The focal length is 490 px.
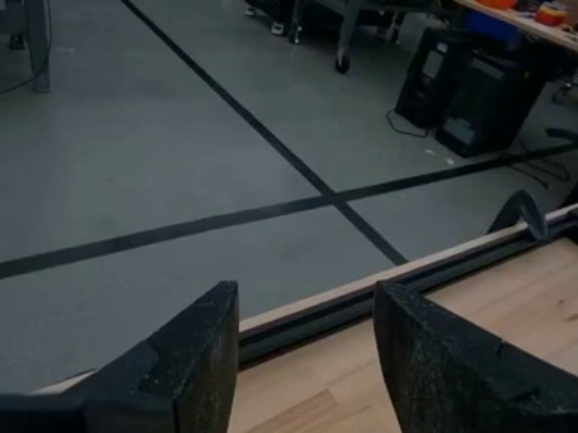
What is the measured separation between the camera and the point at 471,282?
48.9 centimetres

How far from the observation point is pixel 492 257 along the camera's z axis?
20.35 inches

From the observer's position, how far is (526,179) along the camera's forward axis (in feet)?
8.88

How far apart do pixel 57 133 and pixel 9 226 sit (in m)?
0.65

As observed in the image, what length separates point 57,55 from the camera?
2703 millimetres

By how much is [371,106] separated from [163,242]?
1891 mm

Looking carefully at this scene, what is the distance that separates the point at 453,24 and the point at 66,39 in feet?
7.93

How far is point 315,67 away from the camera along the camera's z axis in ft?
11.32

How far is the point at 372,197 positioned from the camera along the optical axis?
7.259ft

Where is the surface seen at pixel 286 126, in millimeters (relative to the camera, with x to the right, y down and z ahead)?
(-20, -484, 2604)

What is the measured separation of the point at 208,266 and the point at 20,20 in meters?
2.08

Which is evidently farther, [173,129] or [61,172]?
[173,129]

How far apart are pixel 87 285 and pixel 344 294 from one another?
47.97 inches

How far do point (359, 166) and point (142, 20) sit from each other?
214.3 cm

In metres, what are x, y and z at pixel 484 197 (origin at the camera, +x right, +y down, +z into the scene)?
(0.970, -0.093, 2.443)

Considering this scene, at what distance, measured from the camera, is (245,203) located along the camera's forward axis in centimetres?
196.5

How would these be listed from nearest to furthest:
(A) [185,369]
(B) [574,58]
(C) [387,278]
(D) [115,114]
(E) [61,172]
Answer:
(A) [185,369], (C) [387,278], (E) [61,172], (D) [115,114], (B) [574,58]

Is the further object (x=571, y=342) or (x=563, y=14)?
(x=563, y=14)

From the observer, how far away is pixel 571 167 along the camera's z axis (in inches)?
118.29

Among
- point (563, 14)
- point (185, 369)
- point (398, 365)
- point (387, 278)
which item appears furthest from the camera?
point (563, 14)

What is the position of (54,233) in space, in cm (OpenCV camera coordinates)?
(-78.3, 5.7, 157.4)

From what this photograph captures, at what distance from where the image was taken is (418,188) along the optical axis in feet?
7.78
